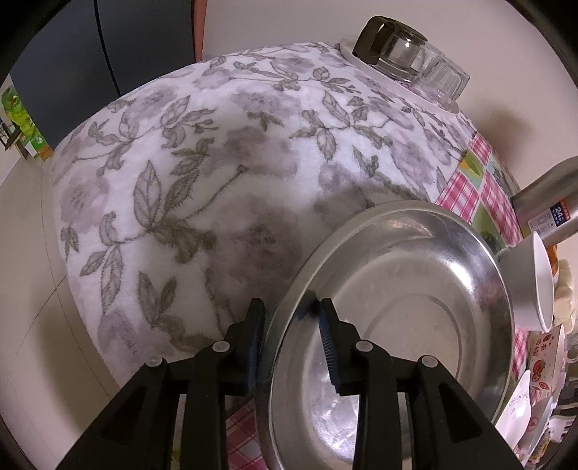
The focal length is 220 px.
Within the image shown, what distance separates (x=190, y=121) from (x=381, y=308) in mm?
219

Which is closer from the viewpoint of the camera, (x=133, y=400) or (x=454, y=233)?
(x=133, y=400)

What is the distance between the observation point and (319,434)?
100 mm

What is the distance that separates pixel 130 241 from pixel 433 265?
224 millimetres

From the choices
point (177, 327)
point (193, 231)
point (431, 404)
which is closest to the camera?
point (431, 404)

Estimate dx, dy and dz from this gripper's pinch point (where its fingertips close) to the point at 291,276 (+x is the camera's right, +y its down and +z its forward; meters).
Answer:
(0.002, -0.018, 0.004)

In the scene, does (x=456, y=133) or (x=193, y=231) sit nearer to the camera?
(x=193, y=231)

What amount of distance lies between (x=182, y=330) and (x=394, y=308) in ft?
0.452

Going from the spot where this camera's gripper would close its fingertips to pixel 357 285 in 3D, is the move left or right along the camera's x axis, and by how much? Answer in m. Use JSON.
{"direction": "right", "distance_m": 0.044}

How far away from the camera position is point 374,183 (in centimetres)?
17.2

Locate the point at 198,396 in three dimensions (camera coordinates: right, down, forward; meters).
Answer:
(-0.026, 0.043, 0.051)

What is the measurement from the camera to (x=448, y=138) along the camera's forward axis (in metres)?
0.241

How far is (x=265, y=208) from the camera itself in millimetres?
147

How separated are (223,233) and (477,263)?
0.674 ft

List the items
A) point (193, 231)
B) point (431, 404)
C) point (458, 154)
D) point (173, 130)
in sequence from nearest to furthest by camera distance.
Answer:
point (431, 404) < point (193, 231) < point (173, 130) < point (458, 154)

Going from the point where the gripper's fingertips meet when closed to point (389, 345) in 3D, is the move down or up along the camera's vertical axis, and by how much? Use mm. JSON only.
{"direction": "down", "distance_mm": 31}

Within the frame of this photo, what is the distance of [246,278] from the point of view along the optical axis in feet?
0.426

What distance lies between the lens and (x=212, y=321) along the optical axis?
0.118 meters

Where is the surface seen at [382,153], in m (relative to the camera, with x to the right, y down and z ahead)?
(0.092, -0.093, 0.188)

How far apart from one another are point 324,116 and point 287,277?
6.47 inches

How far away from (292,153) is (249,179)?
0.044 metres

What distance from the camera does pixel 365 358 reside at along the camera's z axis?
0.068 metres

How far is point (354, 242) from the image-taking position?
0.121 meters

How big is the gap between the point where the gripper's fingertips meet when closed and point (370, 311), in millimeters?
54

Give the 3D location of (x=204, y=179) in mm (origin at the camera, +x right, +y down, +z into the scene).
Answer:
(-60, -50, 147)

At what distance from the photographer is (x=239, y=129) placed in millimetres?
168

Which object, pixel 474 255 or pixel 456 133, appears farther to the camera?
pixel 456 133
